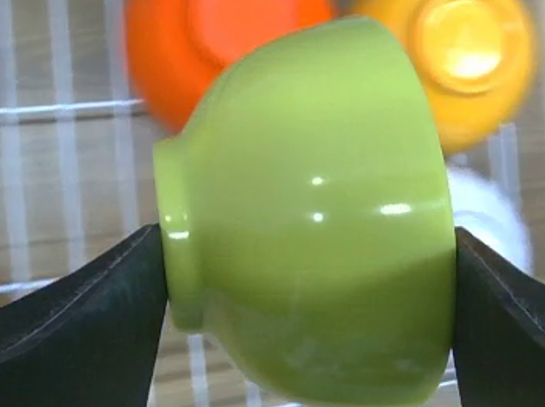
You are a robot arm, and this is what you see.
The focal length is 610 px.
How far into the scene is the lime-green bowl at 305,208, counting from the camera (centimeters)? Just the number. 12.7
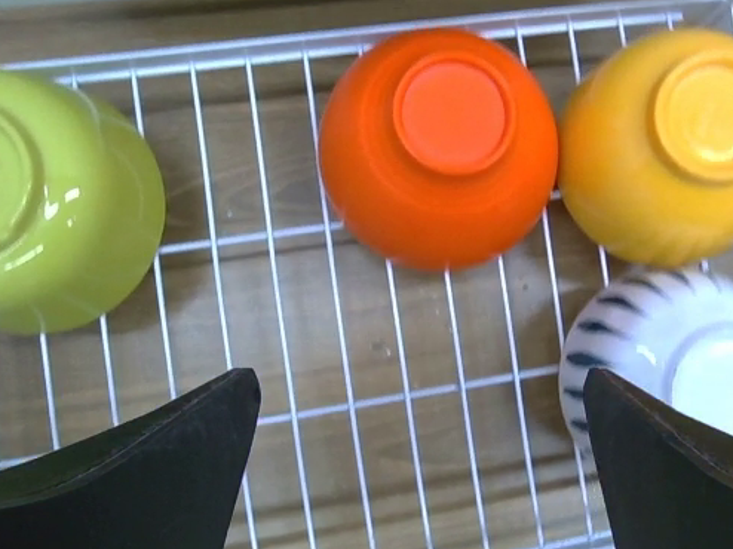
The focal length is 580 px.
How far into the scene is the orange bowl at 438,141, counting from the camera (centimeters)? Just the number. 22.2
